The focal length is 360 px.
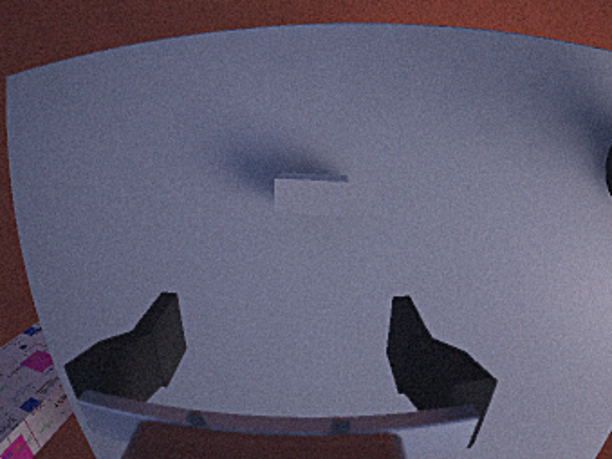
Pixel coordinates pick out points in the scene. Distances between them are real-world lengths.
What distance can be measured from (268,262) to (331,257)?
63 millimetres

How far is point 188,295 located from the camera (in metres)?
0.38

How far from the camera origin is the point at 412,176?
320 millimetres

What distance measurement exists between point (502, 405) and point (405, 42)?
0.44 m

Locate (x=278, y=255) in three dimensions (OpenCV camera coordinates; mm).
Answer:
(-26, 26, 354)

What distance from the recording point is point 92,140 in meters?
0.34

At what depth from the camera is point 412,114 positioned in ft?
1.00

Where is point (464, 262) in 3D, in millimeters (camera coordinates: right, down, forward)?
(157, 36, 337)

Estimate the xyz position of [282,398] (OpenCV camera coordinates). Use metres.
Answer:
(-0.028, 0.203, 0.405)

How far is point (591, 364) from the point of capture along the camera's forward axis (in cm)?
35.9

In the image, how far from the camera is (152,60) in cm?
31.3

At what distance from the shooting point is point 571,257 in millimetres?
324

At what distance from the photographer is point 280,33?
29.6cm

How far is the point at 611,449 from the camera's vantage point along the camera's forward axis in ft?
5.01

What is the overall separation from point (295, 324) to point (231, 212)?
133 mm

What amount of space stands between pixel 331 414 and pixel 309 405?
3.0 centimetres
